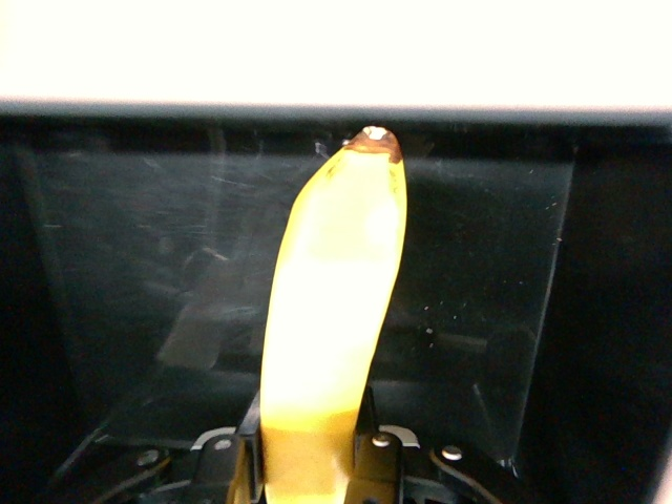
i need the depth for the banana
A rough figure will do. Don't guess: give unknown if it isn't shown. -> around 4 inches
